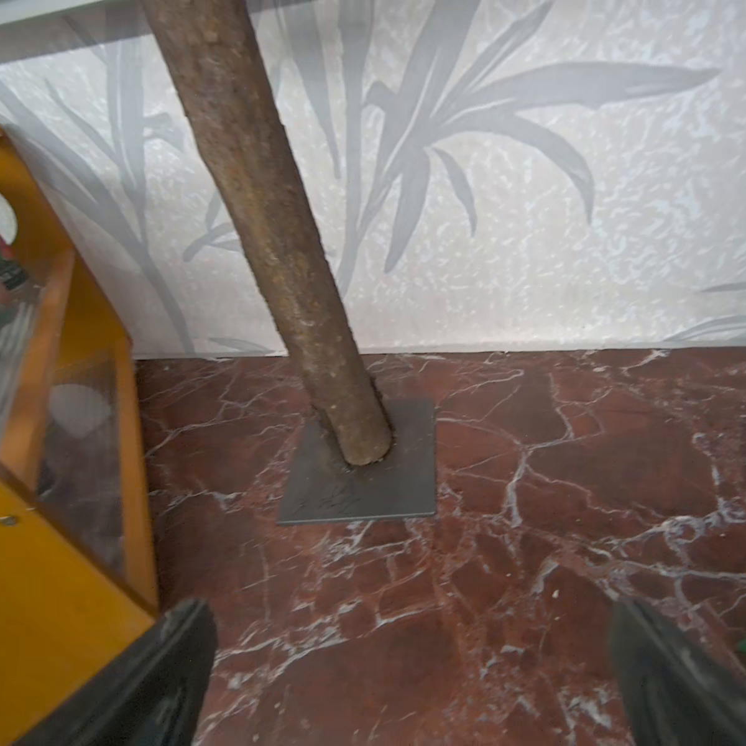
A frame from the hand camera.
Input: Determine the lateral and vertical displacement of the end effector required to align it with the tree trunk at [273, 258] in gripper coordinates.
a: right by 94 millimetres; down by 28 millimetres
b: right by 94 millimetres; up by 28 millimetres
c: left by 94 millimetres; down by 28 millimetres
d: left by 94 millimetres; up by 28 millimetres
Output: d
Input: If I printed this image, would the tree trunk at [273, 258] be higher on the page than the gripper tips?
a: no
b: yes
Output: b
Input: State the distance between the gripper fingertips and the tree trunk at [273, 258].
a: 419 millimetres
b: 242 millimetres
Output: b
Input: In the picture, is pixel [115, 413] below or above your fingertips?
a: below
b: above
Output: b
